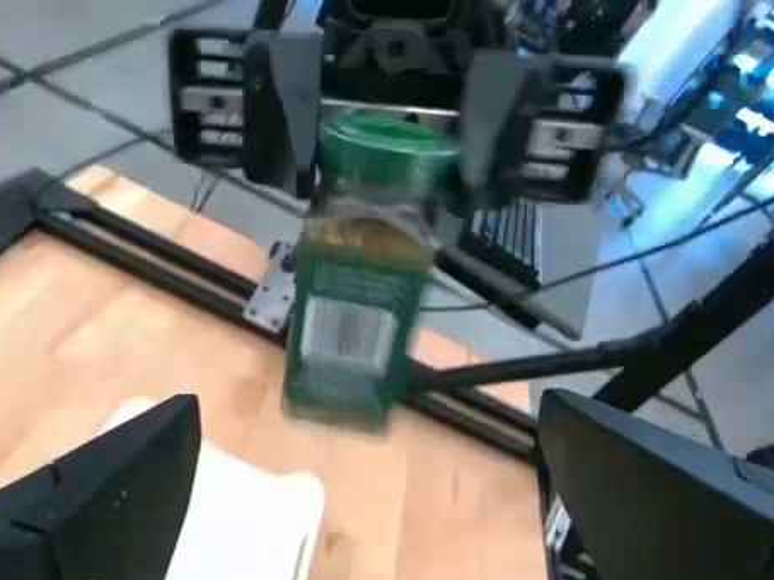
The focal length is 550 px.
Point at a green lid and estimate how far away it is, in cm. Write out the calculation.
Pixel: (381, 152)
Endpoints: (320, 139), (450, 166)
Span in pixels = sqrt((450 - 320)^2 + (166 - 139)^2) = 133 px
True span ≈ 4.0 cm
Distance = focal length * true span / span in pixels = 550 * 4.0 / 133 = 16.5 cm
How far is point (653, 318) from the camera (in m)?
3.338
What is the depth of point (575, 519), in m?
0.095
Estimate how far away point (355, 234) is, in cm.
16.5
